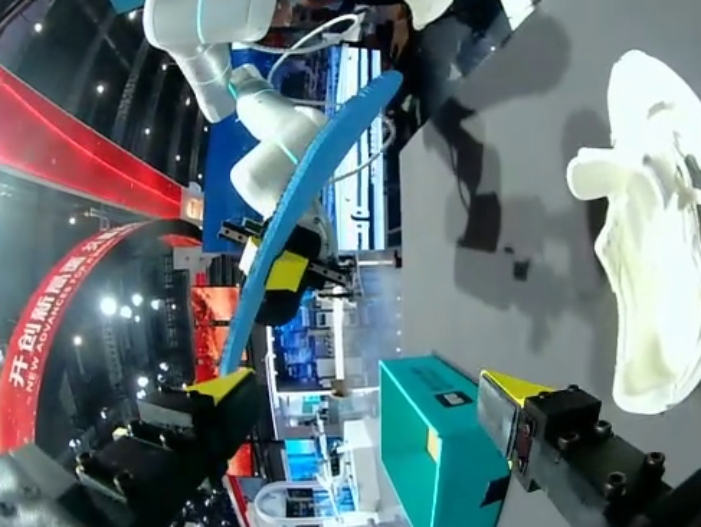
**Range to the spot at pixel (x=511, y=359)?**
41.0 centimetres

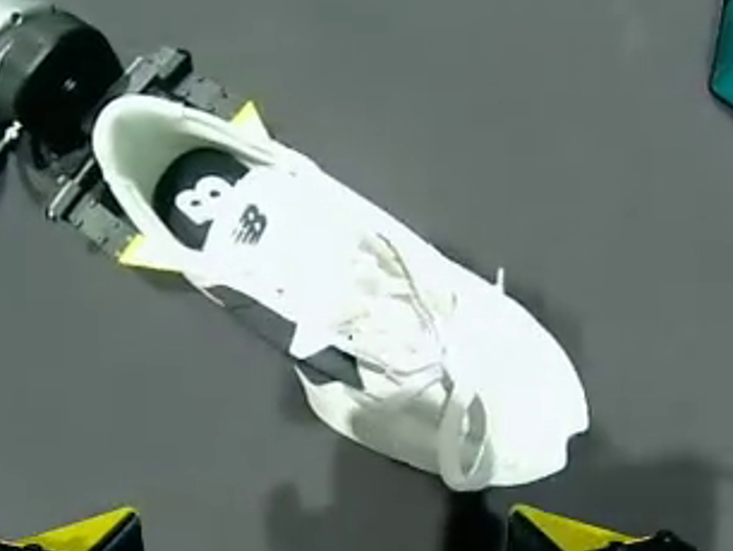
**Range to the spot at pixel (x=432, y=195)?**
31.7 centimetres

